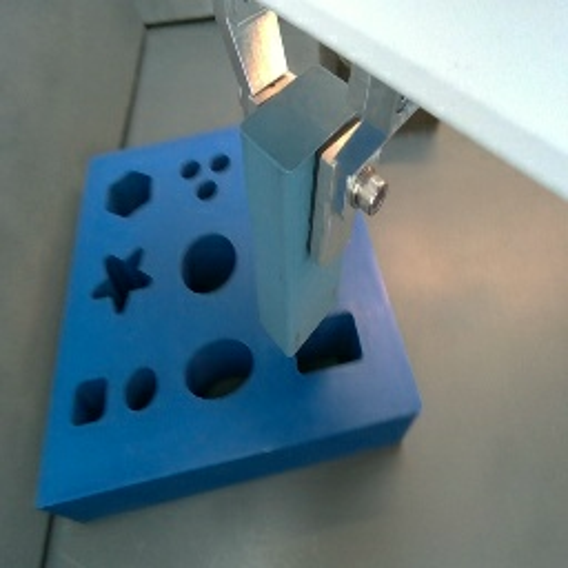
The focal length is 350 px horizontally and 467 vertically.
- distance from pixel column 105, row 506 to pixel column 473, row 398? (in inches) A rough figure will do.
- 10 inches
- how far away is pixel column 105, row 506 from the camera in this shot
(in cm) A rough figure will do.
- 22 centimeters
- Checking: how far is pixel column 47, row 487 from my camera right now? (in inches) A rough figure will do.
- 8 inches
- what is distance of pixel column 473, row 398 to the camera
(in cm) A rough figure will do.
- 26 centimeters
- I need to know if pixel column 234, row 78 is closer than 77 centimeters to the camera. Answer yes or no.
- Yes
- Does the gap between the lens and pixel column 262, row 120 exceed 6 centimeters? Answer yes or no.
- Yes
